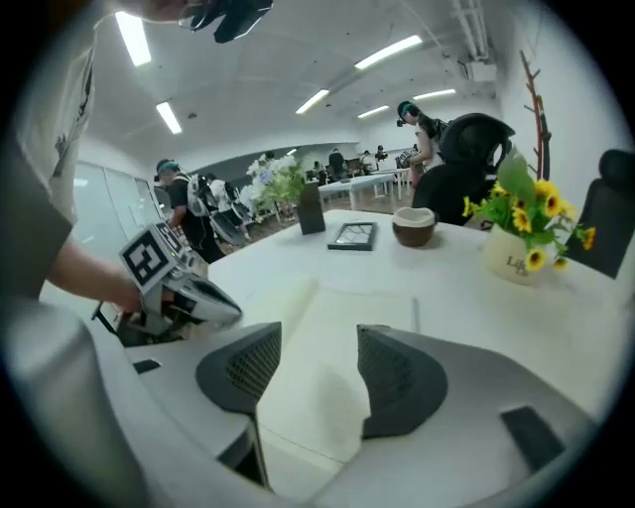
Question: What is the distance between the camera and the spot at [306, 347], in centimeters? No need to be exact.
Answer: 16 cm

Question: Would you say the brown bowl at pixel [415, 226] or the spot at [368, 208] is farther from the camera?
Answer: the spot at [368, 208]

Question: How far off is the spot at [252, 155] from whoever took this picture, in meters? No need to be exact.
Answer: 3.85 m

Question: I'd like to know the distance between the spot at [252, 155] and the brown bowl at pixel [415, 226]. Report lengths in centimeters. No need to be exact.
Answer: 503 cm

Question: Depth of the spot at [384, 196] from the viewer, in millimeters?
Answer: 4162 mm

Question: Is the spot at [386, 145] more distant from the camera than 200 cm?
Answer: yes

